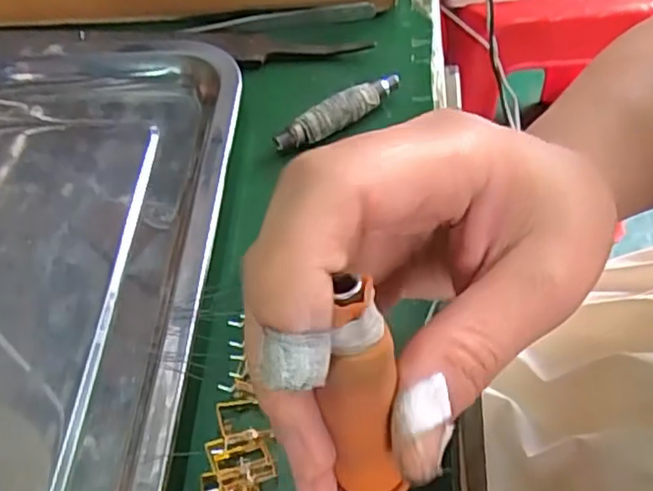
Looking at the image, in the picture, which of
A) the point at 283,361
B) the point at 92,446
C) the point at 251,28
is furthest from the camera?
the point at 251,28

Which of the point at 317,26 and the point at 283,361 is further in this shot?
the point at 317,26

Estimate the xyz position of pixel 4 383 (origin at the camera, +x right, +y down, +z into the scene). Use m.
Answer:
(-0.131, 0.056, 0.269)

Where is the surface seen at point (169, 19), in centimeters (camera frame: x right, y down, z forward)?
(-9.6, -13.8, 40.4)

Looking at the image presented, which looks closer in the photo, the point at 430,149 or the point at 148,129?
the point at 430,149

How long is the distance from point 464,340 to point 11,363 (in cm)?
21.0

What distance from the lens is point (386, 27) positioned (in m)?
0.388

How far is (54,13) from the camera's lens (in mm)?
407

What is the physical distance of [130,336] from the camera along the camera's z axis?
0.282 metres

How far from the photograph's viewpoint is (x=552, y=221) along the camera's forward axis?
15.4 cm

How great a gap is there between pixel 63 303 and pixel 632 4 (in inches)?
34.31

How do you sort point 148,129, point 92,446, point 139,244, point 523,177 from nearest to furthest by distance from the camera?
point 523,177 → point 92,446 → point 139,244 → point 148,129

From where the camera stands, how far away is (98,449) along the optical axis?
0.251m

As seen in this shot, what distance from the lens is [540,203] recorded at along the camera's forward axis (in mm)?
152

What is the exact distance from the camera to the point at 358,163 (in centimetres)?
12.8

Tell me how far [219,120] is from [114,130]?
6.1 centimetres

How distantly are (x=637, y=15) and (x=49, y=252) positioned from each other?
87.5 cm

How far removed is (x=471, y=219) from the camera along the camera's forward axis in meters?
0.151

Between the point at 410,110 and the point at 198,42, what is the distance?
123mm

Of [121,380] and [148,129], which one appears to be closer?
[121,380]

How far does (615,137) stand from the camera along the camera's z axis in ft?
0.736

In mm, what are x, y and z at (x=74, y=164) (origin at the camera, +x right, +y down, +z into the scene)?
(-129, -41, 337)

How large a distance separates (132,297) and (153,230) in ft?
0.115
